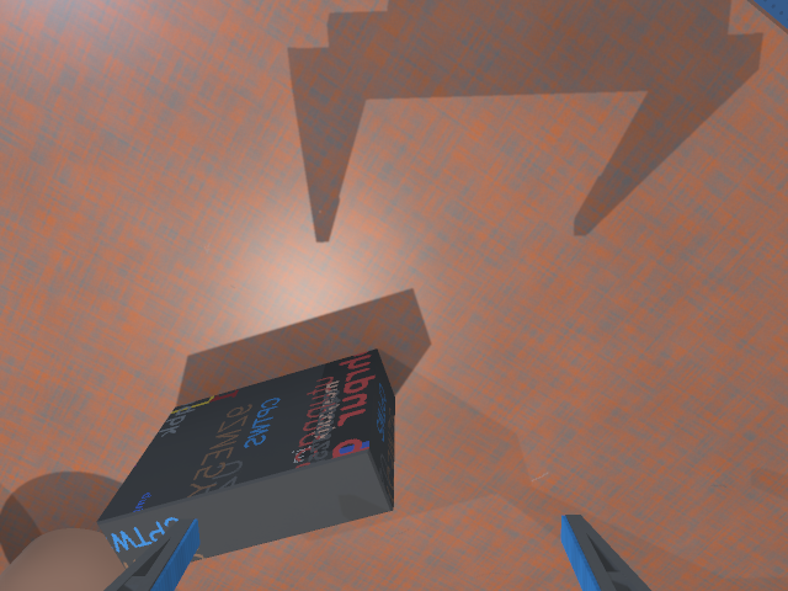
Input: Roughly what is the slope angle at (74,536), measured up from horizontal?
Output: Around 85°
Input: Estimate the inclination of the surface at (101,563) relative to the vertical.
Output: Around 4°
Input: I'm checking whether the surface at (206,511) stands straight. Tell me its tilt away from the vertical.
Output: Around 90°
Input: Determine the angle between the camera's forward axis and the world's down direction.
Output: Around 20°
